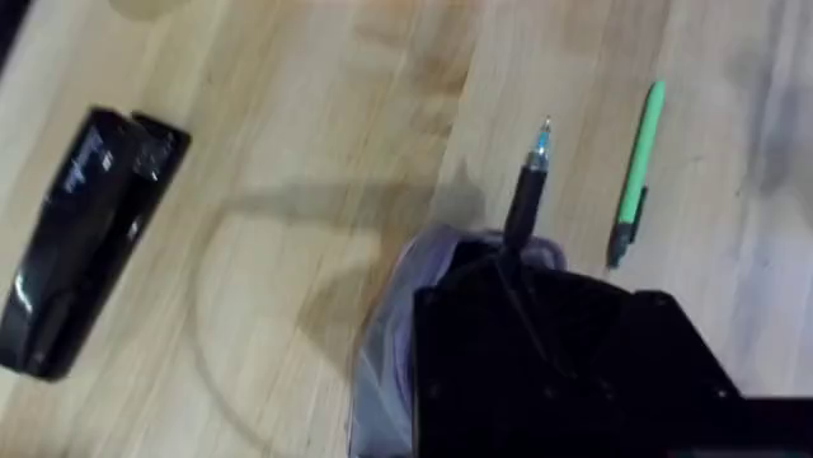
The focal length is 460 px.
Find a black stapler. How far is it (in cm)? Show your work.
Position in the image: (83, 242)
Edges: (38, 221), (125, 265)
Apparent span = sqrt((125 - 38)**2 + (265 - 221)**2) = 97 px
Physical span ~ 6.1 cm
Distance from the camera = focal length * physical span / apparent span = 460 * 6.1 / 97 = 28.9 cm
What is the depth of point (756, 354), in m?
0.329
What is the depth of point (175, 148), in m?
0.314
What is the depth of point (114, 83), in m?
0.327
